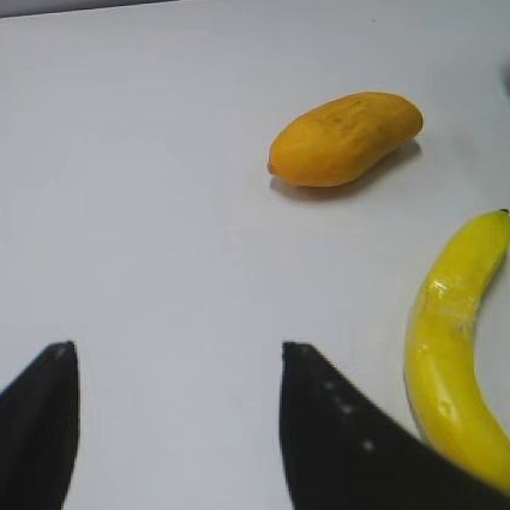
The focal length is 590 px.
Operator check: the banana at pixel (x=460, y=355) left or right of TCP? Tell me briefly.
Relative to the gripper, the banana at pixel (x=460, y=355) is on the right.
